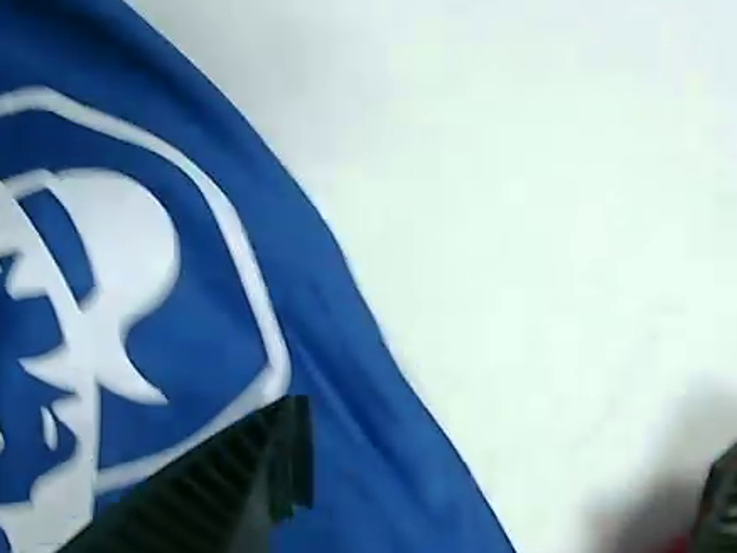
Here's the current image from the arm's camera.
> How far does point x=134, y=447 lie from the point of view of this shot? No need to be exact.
0.21 m.
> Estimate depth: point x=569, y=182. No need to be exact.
0.24 m.
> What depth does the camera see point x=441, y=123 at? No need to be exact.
0.23 m.
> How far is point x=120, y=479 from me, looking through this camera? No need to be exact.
0.21 m.
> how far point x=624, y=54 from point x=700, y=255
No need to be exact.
0.07 m.
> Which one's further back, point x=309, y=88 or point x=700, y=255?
Point x=700, y=255.
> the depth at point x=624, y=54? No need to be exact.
0.24 m.
